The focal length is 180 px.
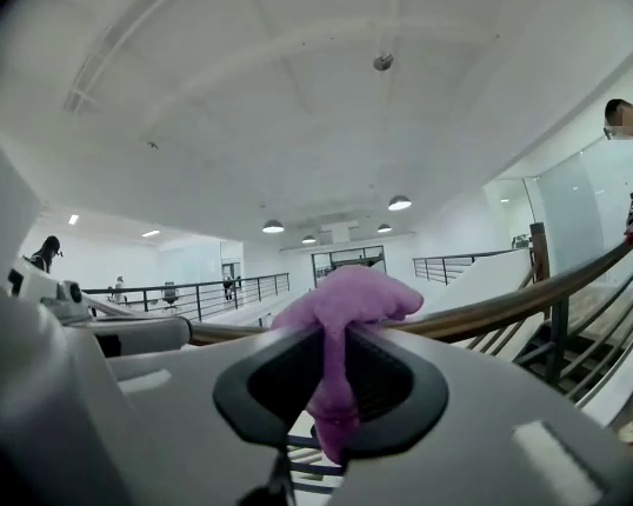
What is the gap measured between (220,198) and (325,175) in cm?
282.5

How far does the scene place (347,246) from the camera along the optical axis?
7.74 metres

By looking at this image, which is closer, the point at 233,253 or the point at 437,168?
the point at 437,168

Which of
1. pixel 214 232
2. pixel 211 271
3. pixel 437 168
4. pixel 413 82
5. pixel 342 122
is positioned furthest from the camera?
pixel 211 271

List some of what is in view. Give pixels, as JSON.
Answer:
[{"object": "cloth", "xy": [351, 298]}, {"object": "brown handrail", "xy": [508, 298]}]

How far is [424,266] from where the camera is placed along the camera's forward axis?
581.8cm

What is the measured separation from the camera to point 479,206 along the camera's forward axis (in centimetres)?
253.4

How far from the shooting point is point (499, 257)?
56.10 inches

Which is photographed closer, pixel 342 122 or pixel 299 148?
pixel 342 122

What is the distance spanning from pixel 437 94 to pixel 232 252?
943.2 centimetres

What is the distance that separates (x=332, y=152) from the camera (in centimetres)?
342.1

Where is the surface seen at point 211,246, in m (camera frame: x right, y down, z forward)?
(-3.739, -0.176, 5.901)

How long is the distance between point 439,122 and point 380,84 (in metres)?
1.51

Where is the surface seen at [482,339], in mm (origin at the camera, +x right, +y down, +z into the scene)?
(1794, 1020, 1380)

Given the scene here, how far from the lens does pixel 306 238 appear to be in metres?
6.57

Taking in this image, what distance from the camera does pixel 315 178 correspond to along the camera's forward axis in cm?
441.0

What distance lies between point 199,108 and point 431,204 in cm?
549.4

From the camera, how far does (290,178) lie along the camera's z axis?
14.175 ft
